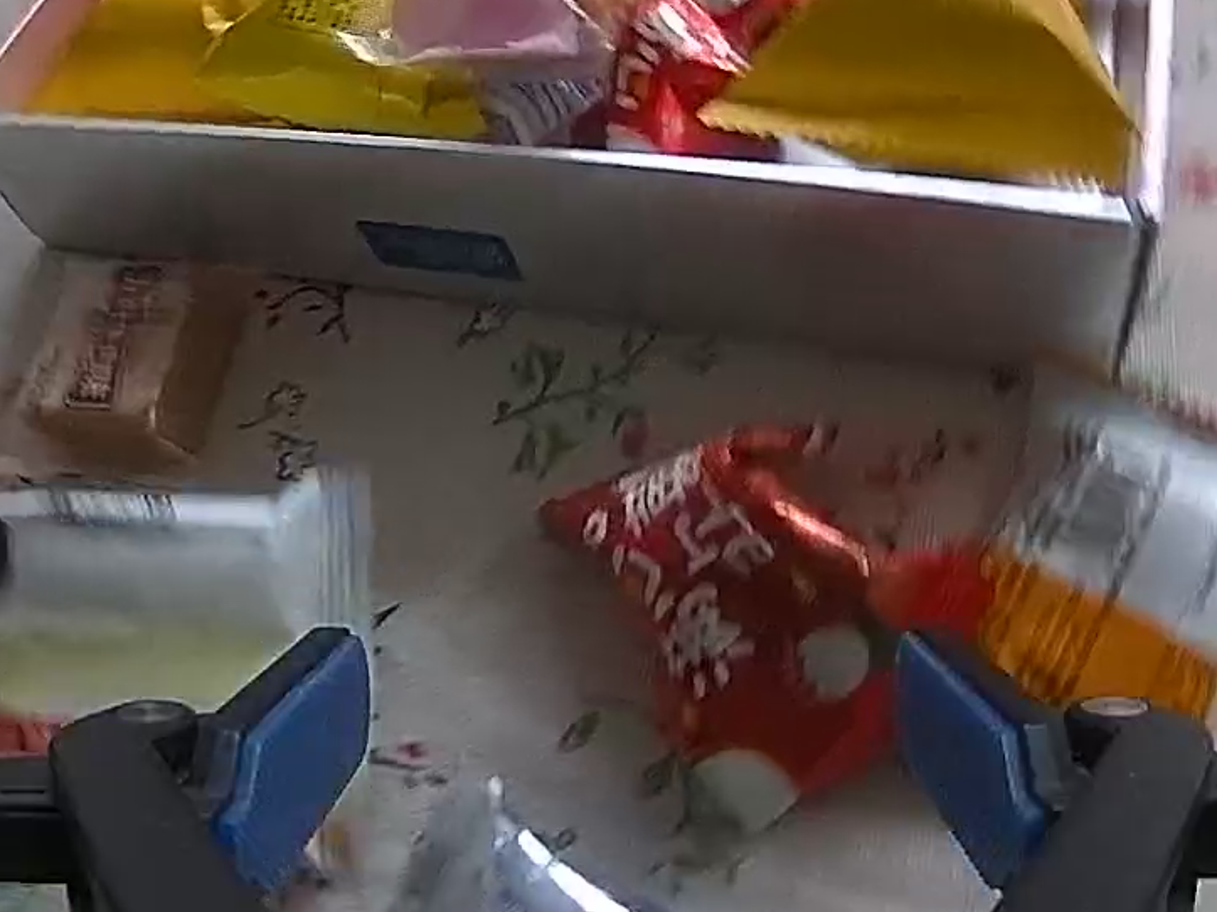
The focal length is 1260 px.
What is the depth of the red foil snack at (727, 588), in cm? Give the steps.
True size ≈ 5.3 cm
Edges: (677, 454), (804, 793)
Apparent size = sqrt((804 - 677)^2 + (793 - 454)^2) = 362 px
Distance = focal length * true size / apparent size = 1260 * 5.3 / 362 = 18.4 cm
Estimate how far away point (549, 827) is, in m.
0.19
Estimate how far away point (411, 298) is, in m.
0.26
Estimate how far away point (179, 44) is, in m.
0.26
